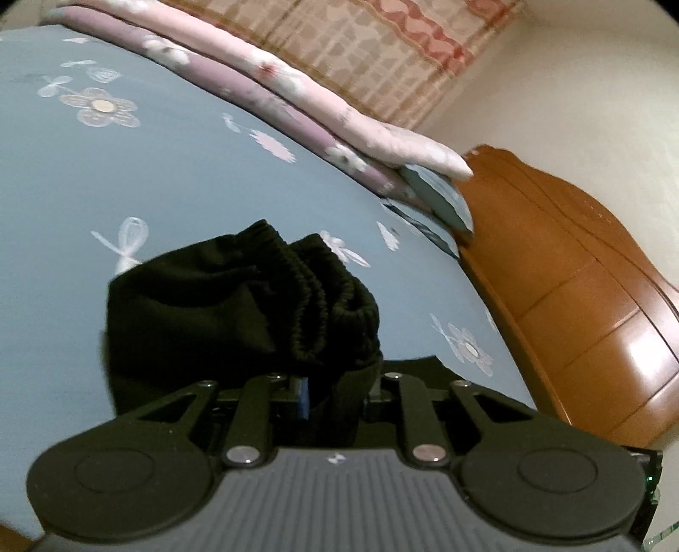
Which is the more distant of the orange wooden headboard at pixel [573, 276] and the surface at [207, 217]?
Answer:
orange wooden headboard at pixel [573, 276]
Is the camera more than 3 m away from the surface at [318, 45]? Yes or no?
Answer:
No.
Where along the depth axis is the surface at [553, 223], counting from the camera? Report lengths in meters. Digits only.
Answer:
1.056
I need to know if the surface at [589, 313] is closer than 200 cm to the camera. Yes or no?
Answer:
Yes.
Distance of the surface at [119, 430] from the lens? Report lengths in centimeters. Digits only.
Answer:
5.9
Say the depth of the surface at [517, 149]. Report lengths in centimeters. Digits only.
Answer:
151.8
